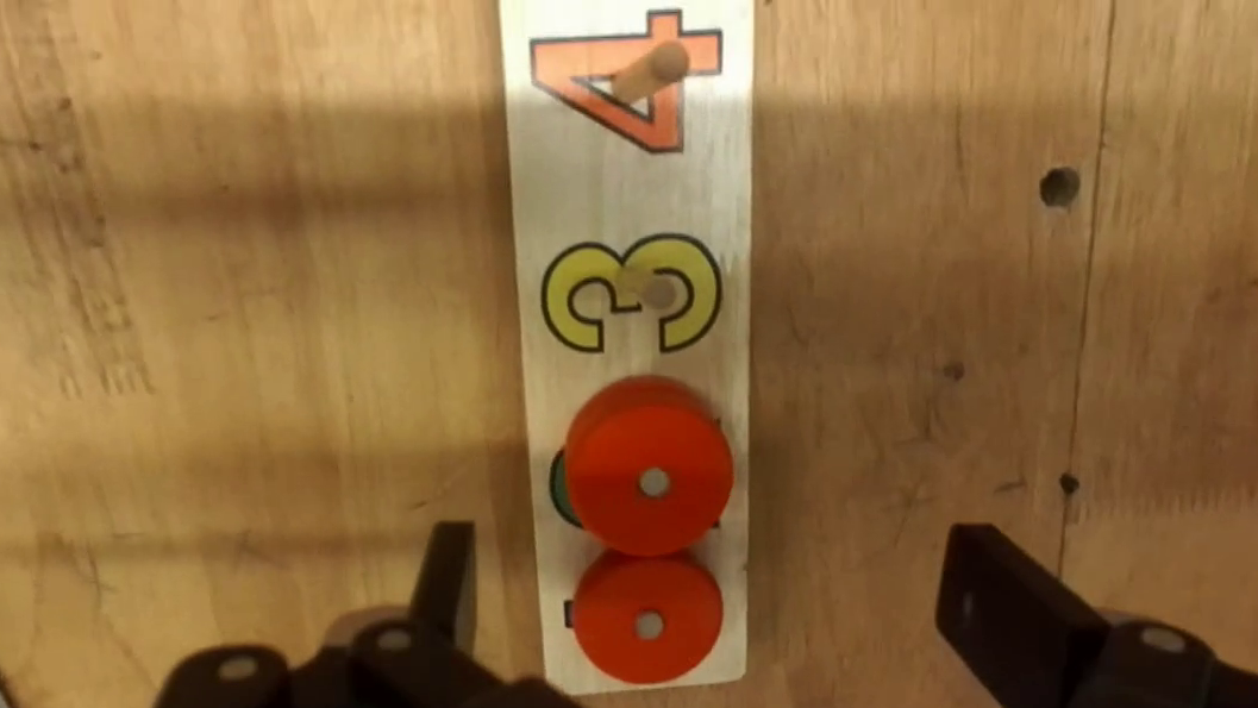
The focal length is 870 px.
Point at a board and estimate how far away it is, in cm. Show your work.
Location: (631, 164)
Edge pixels: (521, 347), (749, 347)
Apparent size = 749 - 521 = 228 px
Actual size ≈ 5.6 cm
Distance = focal length × actual size / apparent size = 870 × 5.6 / 228 = 21.4 cm
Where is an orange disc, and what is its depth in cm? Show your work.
Location: (646, 608)
Edge pixels: (571, 615), (721, 620)
Apparent size = √((721 - 571)² + (620 - 615)²) = 150 px
Actual size ≈ 3.7 cm
Distance = focal length × actual size / apparent size = 870 × 3.7 / 150 = 21.5 cm
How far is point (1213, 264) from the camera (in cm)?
21.8
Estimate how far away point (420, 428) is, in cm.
21.9
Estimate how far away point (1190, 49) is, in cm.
20.3
